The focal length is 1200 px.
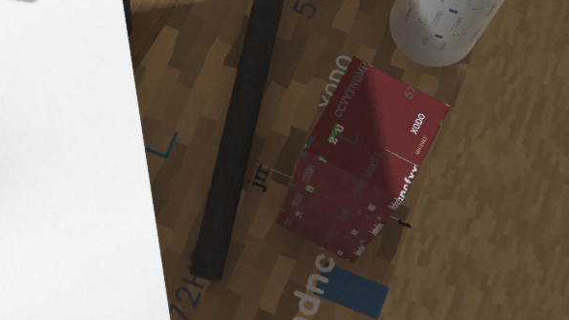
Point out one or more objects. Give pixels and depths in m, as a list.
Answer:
- box (359,160): 0.743 m
- hammer (253,68): 0.964 m

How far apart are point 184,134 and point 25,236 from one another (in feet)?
1.71

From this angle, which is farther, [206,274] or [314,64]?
[314,64]

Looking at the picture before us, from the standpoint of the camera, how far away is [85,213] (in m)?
0.46

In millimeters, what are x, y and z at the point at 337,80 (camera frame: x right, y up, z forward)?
(44, 66, 994)

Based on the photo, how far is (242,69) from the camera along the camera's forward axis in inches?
38.00

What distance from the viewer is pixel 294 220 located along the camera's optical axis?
0.92 meters

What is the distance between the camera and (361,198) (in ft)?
2.55

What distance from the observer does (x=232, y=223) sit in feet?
3.07

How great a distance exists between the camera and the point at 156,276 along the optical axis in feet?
1.49

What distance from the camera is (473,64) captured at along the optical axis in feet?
6.65

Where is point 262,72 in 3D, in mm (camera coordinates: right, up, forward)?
(-18, 70, 966)

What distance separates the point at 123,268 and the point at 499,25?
5.495 ft

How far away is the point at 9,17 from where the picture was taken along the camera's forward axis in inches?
18.67

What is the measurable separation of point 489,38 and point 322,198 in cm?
128.0

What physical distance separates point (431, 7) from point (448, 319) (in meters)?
1.09

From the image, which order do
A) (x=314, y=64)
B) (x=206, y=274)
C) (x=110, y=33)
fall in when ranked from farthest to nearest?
(x=314, y=64) > (x=206, y=274) > (x=110, y=33)
